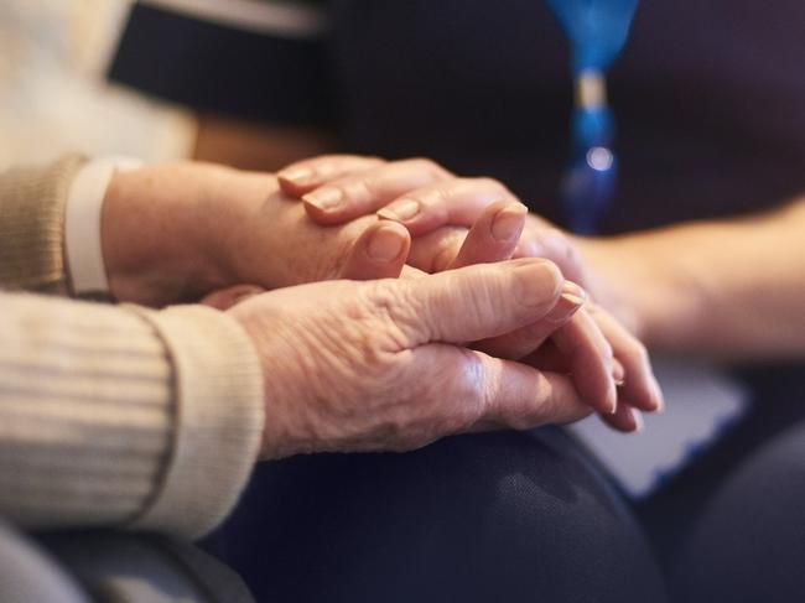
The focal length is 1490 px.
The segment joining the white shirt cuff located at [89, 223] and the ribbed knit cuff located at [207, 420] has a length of 196 millimetres.
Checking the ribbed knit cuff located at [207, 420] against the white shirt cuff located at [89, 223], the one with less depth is the ribbed knit cuff.
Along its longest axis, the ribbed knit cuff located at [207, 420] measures 82 millimetres.
